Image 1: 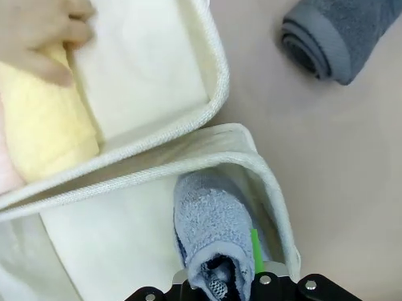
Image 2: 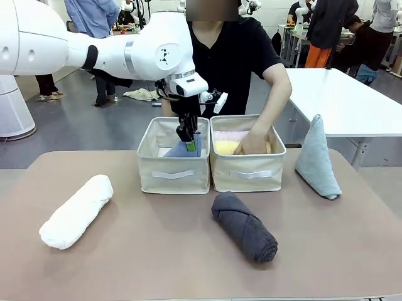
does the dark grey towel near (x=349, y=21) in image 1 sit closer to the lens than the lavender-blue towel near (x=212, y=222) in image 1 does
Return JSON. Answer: {"value": false}
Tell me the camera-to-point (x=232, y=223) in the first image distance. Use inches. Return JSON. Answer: {"value_in": 4.9}
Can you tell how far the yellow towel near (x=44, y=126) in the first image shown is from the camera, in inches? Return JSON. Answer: {"value_in": 8.8}
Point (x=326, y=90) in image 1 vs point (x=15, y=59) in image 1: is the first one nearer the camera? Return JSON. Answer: {"value": false}
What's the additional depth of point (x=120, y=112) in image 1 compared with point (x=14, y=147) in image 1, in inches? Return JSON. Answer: {"value_in": 2.6}
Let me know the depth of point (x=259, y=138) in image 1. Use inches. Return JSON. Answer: {"value_in": 11.5}
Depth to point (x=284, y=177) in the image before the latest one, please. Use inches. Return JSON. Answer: {"value_in": 11.8}
